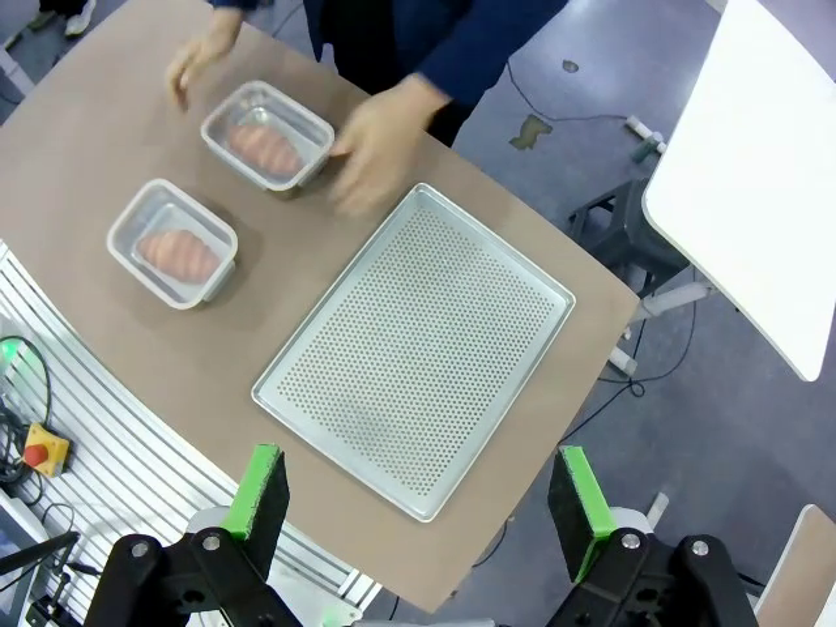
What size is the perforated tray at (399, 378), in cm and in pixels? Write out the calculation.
Real size ≈ 40.7 cm
Edges: (336, 462), (502, 240)
Size in pixels = √((502 - 336)² + (462 - 240)²) = 277 px
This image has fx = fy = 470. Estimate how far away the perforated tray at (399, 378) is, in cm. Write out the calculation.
Distance from the camera = focal length · real size / size in pixels = 470 · 40.7 / 277 = 69.1 cm
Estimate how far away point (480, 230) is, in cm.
71.1
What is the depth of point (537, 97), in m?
1.831
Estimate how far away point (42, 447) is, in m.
0.618
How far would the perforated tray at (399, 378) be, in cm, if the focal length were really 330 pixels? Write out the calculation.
Distance from the camera = focal length · real size / size in pixels = 330 · 40.7 / 277 = 48.5 cm
